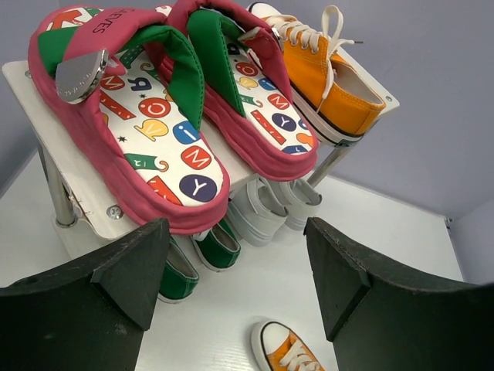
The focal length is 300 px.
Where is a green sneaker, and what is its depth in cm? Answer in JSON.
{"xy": [218, 250], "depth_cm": 47.7}
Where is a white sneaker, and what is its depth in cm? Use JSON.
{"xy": [256, 212], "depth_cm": 52.3}
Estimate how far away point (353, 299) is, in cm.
8.5
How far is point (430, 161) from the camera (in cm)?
78.3
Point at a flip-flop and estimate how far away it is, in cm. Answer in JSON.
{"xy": [136, 133], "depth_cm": 22.0}
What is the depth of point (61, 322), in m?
0.064
